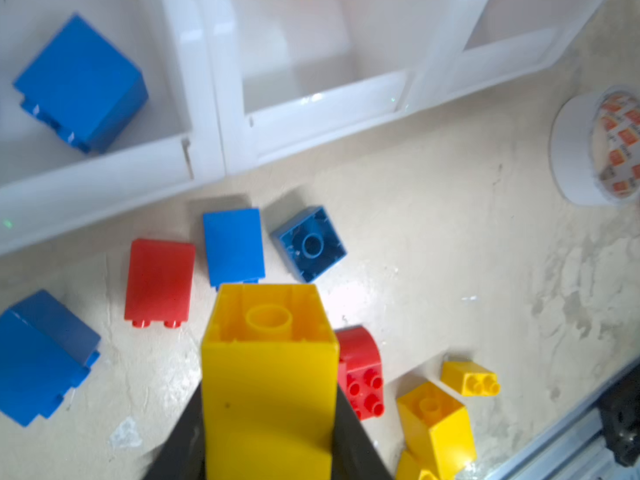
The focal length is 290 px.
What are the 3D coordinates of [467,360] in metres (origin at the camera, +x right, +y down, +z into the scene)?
(0.111, 0.087, 0.255)

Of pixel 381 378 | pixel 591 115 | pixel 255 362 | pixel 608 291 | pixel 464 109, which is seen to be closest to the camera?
pixel 255 362

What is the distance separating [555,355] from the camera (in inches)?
11.75

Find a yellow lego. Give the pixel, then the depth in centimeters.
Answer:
(269, 380), 6.7 centimeters

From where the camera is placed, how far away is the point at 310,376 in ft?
0.226

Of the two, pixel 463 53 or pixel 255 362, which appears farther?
pixel 463 53

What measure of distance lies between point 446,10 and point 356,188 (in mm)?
95

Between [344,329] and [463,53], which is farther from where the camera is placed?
[344,329]

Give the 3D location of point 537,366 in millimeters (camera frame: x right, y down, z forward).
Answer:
(181, 100, 289)

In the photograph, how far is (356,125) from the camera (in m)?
0.157

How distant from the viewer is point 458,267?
24.4 centimetres

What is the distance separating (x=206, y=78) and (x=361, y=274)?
151 millimetres

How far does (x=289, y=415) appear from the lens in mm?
70

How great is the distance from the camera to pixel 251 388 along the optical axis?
0.067 metres

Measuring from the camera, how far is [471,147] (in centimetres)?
24.1

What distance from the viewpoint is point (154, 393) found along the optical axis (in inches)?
6.14

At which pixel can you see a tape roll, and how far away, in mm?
(601, 146), 266 mm

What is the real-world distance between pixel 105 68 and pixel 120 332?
12.2 cm

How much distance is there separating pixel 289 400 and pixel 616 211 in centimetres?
38.0
